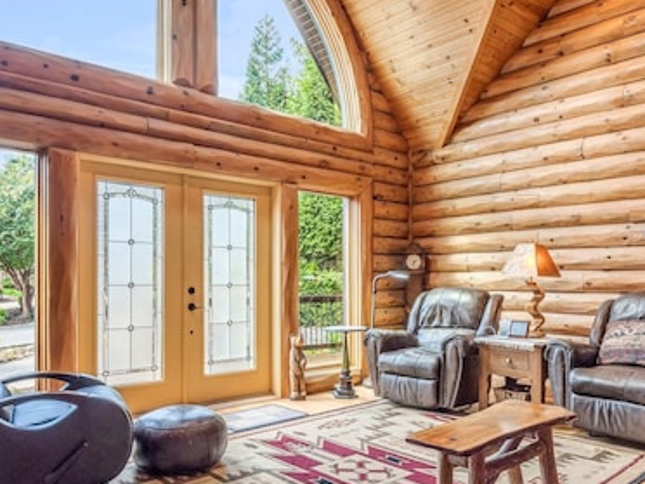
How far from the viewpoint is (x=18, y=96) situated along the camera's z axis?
3.89 meters

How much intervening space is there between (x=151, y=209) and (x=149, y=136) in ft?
1.98

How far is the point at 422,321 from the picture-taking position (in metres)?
5.36

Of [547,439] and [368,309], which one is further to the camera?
[368,309]

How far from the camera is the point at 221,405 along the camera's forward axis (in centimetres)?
486

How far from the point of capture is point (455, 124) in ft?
20.1

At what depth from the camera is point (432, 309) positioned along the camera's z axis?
17.4 feet

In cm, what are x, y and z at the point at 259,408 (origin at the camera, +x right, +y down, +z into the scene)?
(-56, 149, 476)

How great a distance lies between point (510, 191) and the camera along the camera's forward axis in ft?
18.3

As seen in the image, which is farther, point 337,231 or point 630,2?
point 337,231

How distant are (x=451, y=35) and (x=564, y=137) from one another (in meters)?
1.49

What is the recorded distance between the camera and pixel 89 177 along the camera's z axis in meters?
4.35

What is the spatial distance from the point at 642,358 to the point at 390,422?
189 cm

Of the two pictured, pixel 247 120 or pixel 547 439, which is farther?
pixel 247 120

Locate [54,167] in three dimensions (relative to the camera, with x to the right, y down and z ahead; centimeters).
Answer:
(-191, -52, 400)

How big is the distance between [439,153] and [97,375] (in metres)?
4.25

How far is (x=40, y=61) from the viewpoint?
402 centimetres

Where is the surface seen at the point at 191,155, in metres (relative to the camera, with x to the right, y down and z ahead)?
(-1.10, -0.71, 4.70)

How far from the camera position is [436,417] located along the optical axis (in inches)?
173

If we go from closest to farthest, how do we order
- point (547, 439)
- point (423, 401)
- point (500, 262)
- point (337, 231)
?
point (547, 439), point (423, 401), point (500, 262), point (337, 231)

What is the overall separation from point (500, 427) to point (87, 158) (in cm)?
355

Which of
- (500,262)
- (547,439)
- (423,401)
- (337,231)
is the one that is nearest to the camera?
(547,439)

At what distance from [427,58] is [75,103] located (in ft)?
11.5
